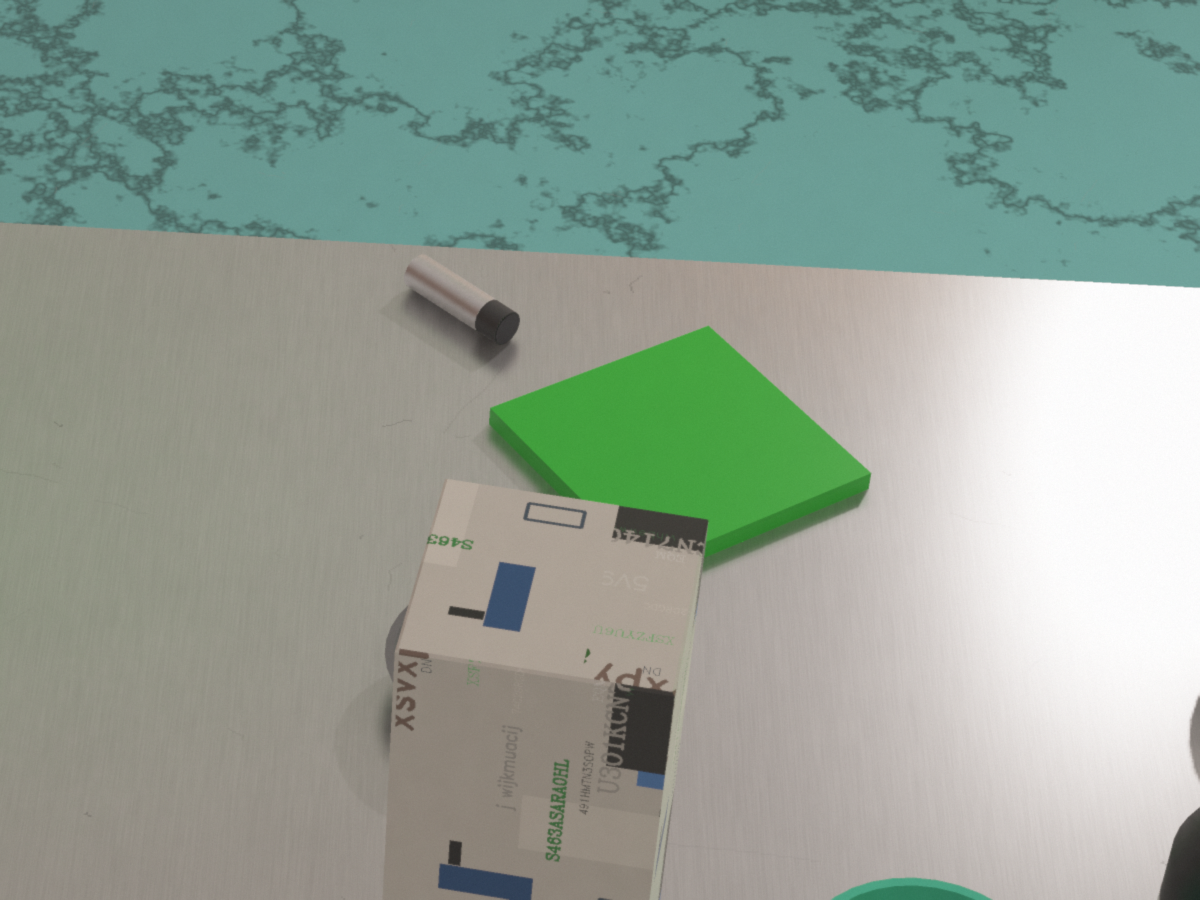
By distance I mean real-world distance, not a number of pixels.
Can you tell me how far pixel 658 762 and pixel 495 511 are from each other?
0.275 ft

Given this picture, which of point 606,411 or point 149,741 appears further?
point 606,411

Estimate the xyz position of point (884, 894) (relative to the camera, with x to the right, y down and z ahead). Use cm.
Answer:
(7.9, 12.4, 92.4)

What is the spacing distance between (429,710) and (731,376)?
42.9 centimetres

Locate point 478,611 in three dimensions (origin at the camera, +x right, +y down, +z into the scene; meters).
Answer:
(-0.031, 0.042, 0.855)

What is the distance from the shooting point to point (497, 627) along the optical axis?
85.1 cm

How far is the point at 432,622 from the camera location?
2.791 feet

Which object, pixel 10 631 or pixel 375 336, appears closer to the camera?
pixel 10 631

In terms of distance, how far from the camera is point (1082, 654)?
116.8cm

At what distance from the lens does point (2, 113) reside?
2462mm

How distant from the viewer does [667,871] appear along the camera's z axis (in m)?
1.07

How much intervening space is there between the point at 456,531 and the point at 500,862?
90 millimetres

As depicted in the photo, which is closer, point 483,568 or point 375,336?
point 483,568

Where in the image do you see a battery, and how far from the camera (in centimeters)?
(462,299), 127.8 centimeters

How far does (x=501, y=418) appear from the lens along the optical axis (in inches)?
48.50

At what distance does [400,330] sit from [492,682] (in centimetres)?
45.2

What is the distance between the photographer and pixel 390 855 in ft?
2.92

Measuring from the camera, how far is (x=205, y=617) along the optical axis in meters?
1.15
